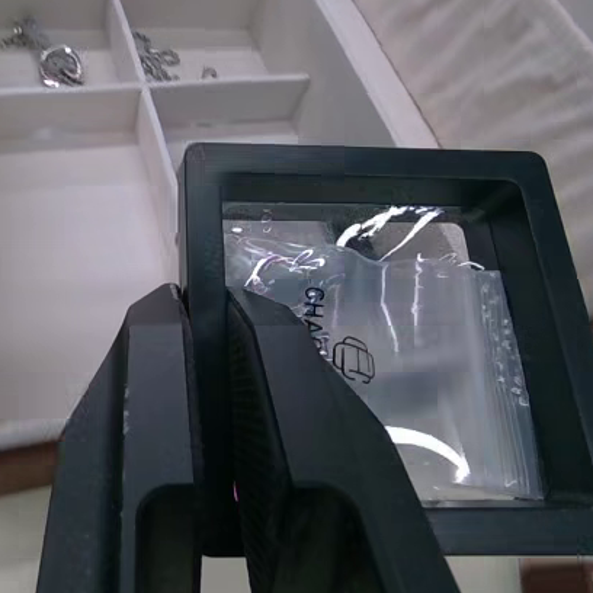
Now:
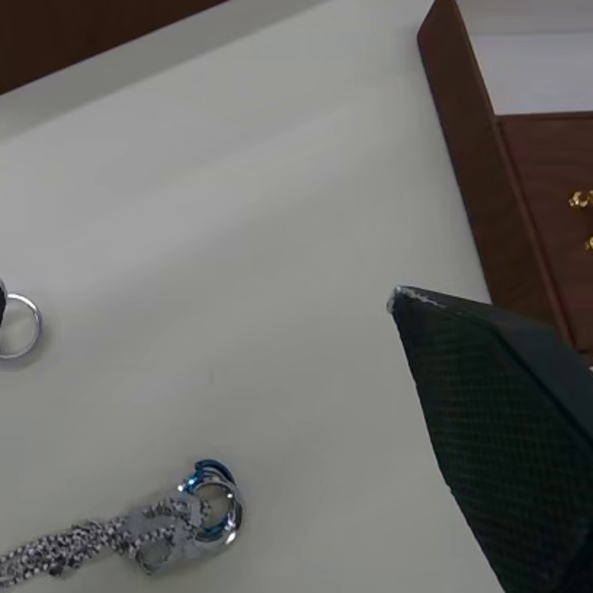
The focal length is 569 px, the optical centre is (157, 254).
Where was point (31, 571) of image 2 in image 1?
out of view
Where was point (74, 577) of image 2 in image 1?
out of view
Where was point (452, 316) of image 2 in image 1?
on the gripper
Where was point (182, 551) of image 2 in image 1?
out of view
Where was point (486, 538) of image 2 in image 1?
on the gripper
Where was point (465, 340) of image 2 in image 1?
on the gripper
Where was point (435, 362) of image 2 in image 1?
on the gripper
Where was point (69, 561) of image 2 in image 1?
out of view
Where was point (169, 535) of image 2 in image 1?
out of view
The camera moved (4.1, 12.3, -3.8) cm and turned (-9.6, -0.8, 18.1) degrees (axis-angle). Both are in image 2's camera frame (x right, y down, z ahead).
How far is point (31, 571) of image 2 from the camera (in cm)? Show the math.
In image 1: out of view, so can't triangulate
Estimated depth ≈ 16.2 cm
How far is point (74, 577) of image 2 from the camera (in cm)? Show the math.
In image 1: out of view, so can't triangulate
Estimated depth ≈ 16.1 cm
